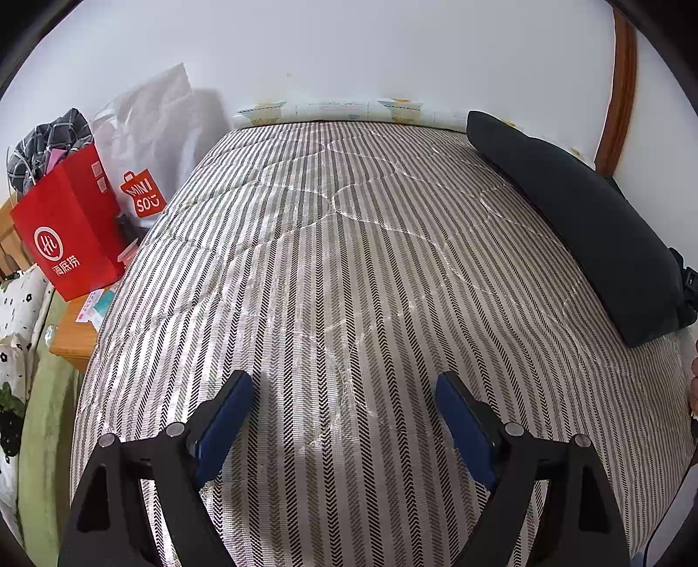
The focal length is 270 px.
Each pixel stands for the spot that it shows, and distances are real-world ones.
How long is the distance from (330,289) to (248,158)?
240 mm

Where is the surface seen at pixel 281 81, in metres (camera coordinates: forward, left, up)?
(0.355, 0.111, 0.399)

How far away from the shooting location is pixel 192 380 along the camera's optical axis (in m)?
0.113

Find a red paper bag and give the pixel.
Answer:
[70,231]

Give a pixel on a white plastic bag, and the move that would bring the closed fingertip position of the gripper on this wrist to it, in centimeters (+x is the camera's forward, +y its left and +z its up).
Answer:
(148, 131), offset (14.7, 31.1, 30.8)

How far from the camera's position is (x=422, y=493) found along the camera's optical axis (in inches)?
3.34

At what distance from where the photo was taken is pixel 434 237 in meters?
0.184

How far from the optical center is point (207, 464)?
0.062 m

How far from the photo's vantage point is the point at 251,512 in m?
0.078

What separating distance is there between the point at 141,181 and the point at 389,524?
521 millimetres

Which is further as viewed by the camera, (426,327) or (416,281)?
(416,281)

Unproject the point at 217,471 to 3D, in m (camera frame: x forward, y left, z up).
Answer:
(0.066, 0.040, -0.054)

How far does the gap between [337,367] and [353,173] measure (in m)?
0.207

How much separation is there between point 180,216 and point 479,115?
0.396 m

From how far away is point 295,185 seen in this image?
232 millimetres

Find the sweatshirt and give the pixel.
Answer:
(589, 218)

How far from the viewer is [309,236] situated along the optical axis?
18.1 cm

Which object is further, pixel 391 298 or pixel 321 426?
pixel 391 298

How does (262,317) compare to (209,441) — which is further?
(262,317)

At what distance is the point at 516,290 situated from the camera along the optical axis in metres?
0.154
